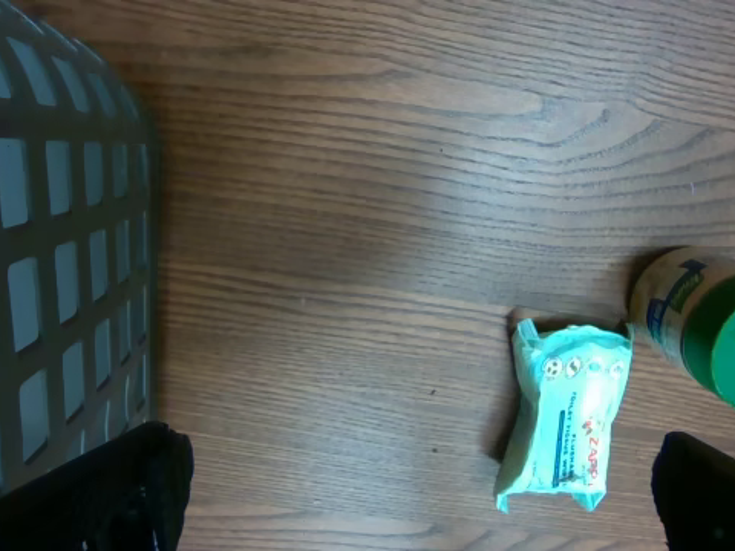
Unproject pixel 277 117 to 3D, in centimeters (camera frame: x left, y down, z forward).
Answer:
(4.8, -8.6, 27.5)

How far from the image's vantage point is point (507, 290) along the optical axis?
0.293 m

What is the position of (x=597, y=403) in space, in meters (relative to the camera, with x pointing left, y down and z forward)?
(-0.133, 0.074, 0.274)

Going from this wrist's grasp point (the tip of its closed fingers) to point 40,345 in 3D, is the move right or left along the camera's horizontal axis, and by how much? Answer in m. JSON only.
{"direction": "left", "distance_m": 0.108}

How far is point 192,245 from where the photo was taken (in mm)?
296

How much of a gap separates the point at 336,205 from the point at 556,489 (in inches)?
8.27

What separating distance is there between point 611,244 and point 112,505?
0.279 m

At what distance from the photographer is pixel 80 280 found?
0.188 meters

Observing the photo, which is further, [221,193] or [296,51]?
[221,193]

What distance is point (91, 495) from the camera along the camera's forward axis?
7.6 cm

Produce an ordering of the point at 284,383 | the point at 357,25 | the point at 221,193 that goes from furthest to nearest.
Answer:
1. the point at 284,383
2. the point at 221,193
3. the point at 357,25

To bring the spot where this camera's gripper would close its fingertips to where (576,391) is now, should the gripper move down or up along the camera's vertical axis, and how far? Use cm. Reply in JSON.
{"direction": "down", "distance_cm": 3.2}

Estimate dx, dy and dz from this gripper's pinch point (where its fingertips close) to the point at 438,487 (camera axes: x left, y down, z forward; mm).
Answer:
(-40, 109, 235)

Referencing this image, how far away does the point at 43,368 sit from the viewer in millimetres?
163

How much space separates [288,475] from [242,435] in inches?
1.61

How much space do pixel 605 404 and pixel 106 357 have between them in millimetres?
255

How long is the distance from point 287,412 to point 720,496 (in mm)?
276

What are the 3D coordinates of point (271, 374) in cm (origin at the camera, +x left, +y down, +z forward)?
(5.8, 6.1, 31.4)

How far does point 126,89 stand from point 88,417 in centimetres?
14.7

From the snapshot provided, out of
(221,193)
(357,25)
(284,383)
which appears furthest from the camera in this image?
(284,383)

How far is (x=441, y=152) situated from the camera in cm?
27.5

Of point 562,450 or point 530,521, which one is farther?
point 530,521

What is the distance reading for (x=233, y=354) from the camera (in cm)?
31.2

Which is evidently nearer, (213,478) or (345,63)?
(345,63)

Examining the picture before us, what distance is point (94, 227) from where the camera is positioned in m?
0.197

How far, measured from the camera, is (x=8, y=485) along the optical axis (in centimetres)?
14.6

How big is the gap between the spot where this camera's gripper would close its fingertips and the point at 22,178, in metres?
0.130
